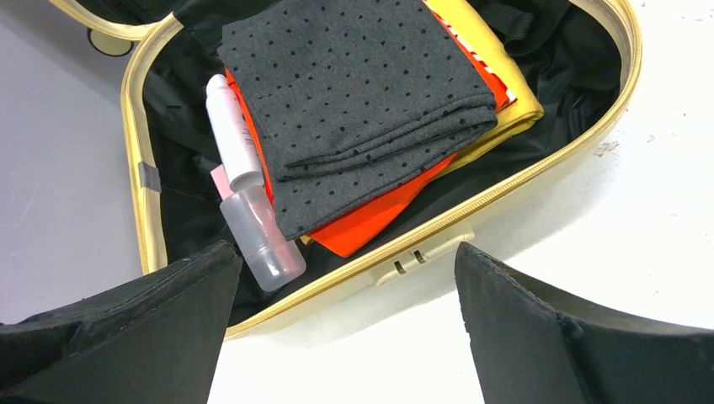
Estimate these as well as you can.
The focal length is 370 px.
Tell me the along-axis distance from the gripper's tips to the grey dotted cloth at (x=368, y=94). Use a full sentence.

The axial distance from the jaws to the grey dotted cloth at (x=368, y=94) is 7.8 in.

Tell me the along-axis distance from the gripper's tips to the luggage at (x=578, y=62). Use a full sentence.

The axial distance from the jaws to the luggage at (x=578, y=62) is 7.7 in.

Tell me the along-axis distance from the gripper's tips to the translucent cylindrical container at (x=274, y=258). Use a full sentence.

The axial distance from the jaws to the translucent cylindrical container at (x=274, y=258) is 3.9 in.

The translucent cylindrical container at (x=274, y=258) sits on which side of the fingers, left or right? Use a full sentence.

From the hand's current position, the translucent cylindrical container at (x=274, y=258) is to the left.

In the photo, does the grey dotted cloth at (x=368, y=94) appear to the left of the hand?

no

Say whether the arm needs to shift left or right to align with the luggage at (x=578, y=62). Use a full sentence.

To line up with the luggage at (x=578, y=62), the gripper must shift right.

